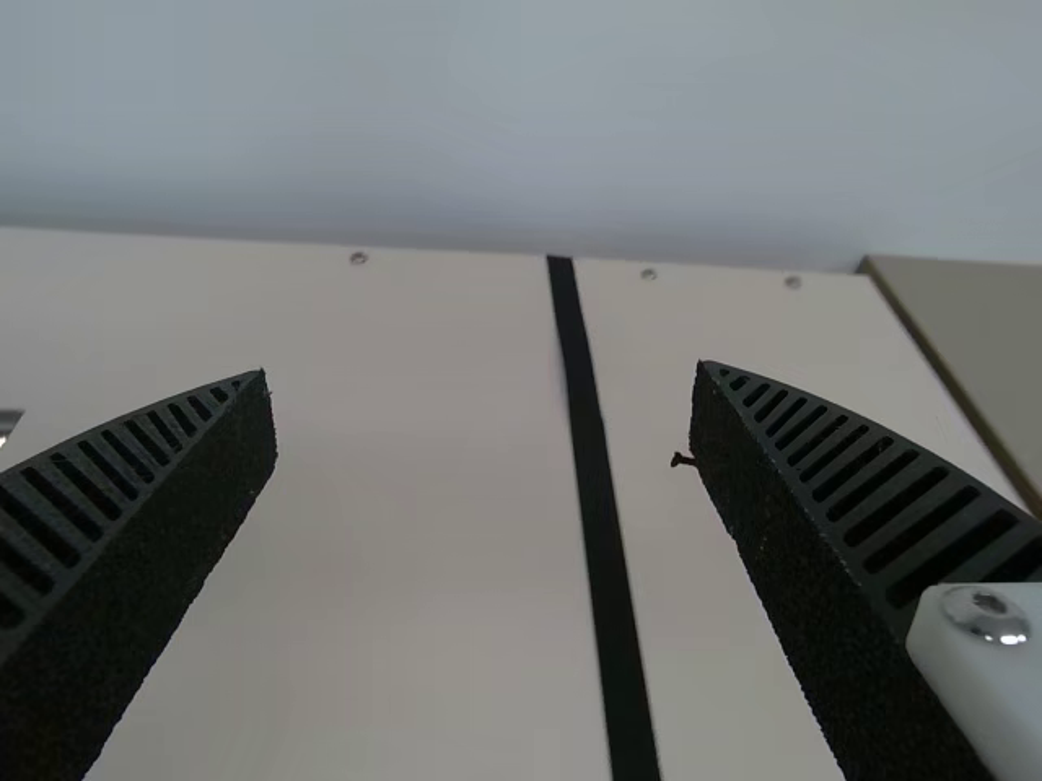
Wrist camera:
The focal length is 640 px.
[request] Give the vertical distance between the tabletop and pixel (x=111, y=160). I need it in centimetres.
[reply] Its height is 3.6cm.
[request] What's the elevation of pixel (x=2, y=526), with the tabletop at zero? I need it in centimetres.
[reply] It's 26.2cm up.
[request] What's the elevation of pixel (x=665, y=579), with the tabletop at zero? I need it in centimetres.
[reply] It's 0.0cm up.
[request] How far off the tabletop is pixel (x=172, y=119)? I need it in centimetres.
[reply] Its height is 7.4cm.
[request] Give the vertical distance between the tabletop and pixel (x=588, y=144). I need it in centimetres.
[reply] Its height is 8.4cm.
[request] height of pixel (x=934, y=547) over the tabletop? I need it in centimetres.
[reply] Its height is 27.7cm.
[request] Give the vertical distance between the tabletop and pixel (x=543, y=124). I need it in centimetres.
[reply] Its height is 9.8cm.
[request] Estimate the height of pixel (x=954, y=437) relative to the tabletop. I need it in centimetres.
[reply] It's 0.0cm up.
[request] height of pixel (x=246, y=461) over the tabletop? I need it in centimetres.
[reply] Its height is 24.0cm.
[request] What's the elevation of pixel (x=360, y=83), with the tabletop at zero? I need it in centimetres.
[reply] It's 11.7cm up.
